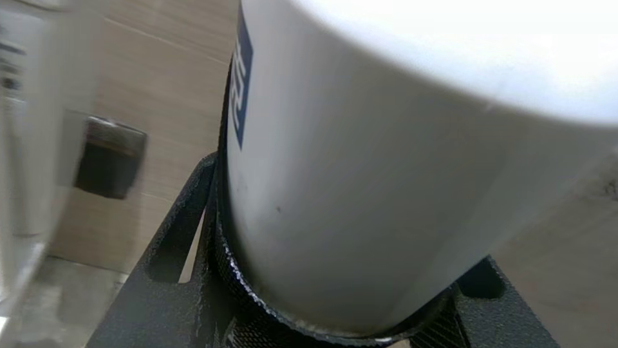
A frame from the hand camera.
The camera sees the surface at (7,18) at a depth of 21.8 cm.
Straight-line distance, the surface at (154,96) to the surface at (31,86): 32.9 cm.
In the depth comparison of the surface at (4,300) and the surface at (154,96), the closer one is the surface at (4,300).
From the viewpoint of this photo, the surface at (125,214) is 70.1 cm away.
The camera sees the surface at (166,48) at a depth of 53.2 cm.
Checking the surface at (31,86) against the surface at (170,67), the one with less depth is the surface at (31,86).
